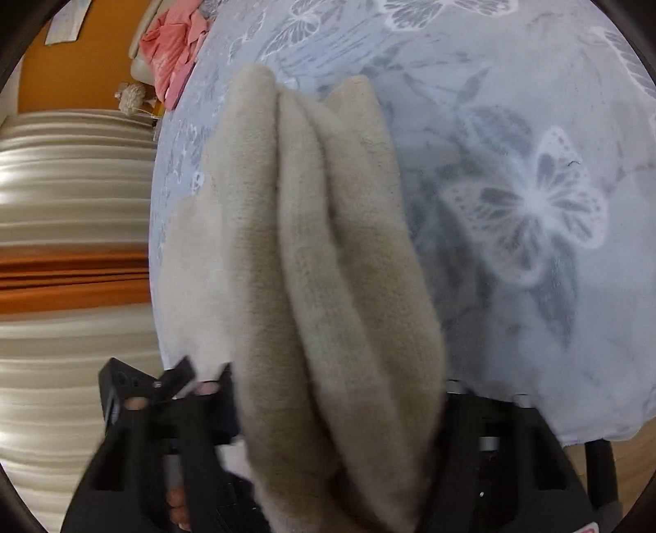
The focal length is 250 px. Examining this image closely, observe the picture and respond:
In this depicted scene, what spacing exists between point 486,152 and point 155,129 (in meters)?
2.373

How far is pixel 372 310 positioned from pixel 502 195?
72 mm

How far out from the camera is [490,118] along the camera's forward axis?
81 millimetres

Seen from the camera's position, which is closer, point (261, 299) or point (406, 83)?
point (261, 299)

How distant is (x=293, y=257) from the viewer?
7.4 cm

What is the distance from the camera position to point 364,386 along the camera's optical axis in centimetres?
6.9

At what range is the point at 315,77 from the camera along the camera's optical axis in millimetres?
155

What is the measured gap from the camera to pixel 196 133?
1.248ft

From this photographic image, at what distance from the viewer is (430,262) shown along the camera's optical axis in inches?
4.23

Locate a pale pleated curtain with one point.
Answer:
(74, 185)

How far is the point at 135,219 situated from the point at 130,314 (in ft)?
2.050

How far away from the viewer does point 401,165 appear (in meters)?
0.115

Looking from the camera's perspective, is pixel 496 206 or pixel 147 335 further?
pixel 147 335

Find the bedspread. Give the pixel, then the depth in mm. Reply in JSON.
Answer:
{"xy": [533, 205], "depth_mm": 73}

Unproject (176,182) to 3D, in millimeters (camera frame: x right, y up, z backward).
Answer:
(-341, 206, -460)

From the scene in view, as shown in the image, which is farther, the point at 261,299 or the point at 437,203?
the point at 437,203

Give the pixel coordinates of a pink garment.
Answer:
(176, 45)

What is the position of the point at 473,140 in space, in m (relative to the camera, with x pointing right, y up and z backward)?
(0.064, 0.061, -0.088)

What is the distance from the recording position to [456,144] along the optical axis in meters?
0.094

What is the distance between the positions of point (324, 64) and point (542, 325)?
219 mm
